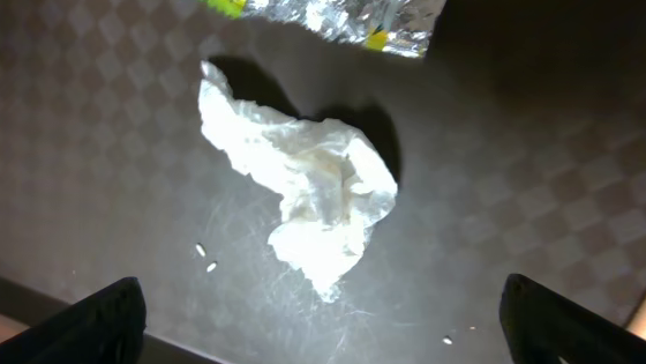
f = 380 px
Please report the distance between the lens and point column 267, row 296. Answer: Its depth is about 7.5 in.
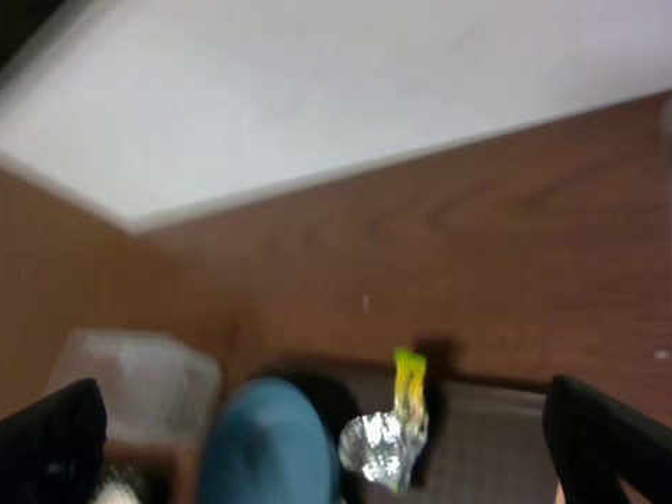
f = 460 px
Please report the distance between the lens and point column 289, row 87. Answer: Its depth is about 20.8 in.
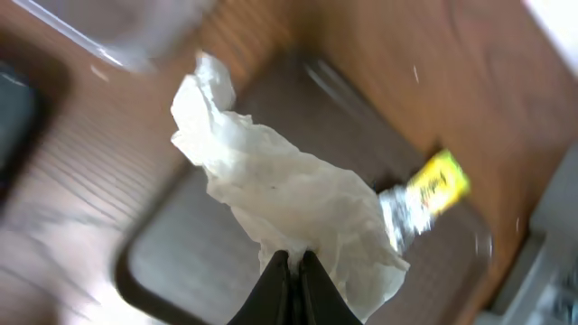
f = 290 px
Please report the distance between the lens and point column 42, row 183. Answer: Its depth is about 9.7 in.
